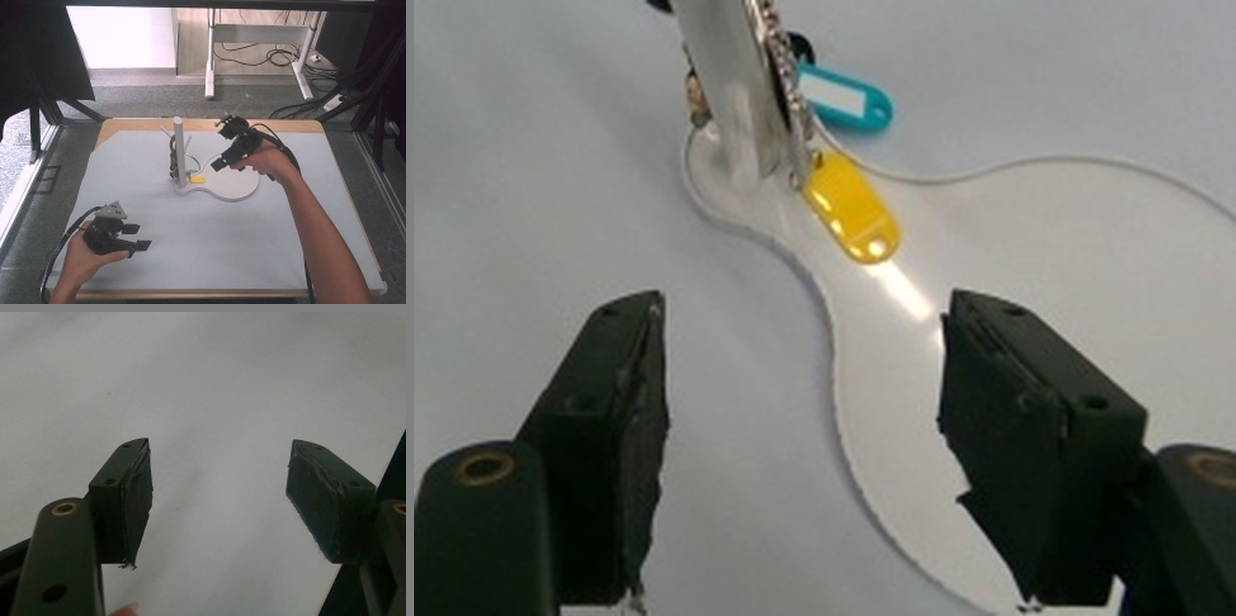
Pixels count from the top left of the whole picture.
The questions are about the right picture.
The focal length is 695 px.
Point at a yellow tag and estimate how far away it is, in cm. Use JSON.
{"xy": [851, 212], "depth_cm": 27.0}
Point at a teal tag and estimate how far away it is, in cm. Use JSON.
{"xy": [846, 96], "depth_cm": 27.9}
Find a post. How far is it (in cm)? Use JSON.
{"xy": [711, 21], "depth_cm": 17.7}
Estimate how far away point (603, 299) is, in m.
0.287
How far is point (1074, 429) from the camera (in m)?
0.070
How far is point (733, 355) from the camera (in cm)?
27.4
